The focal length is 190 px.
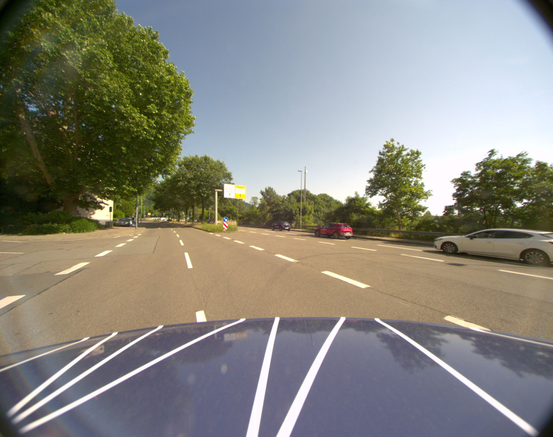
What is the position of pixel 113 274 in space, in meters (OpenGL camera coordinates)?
(-4.90, -1.59, -5.78)

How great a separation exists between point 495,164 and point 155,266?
874 inches

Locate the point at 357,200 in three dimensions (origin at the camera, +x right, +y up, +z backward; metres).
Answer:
(10.78, 2.66, -26.15)

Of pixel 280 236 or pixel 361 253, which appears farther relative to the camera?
pixel 280 236

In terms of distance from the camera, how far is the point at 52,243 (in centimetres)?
1263

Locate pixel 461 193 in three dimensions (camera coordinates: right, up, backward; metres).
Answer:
(14.49, 2.11, -15.28)

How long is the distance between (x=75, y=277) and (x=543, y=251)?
1607 centimetres

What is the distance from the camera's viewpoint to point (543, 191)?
11652 millimetres

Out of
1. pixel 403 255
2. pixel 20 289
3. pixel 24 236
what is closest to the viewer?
pixel 20 289

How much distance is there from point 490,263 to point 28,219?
3212 cm

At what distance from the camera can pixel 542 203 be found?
11.8m

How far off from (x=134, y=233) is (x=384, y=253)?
22.7m

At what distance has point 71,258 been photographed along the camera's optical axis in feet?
26.4

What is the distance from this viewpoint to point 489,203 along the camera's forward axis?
1330 cm

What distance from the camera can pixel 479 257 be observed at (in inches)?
384

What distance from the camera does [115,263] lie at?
23.4 feet

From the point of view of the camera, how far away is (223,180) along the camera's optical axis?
1315 inches

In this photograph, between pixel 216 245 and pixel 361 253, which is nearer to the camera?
pixel 361 253

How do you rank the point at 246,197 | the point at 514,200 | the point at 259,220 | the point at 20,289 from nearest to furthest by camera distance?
the point at 20,289
the point at 514,200
the point at 246,197
the point at 259,220

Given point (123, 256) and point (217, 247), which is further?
point (217, 247)

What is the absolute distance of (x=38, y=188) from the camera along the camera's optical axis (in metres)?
19.7

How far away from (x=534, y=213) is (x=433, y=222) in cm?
579

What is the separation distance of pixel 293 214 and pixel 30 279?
36.4 meters
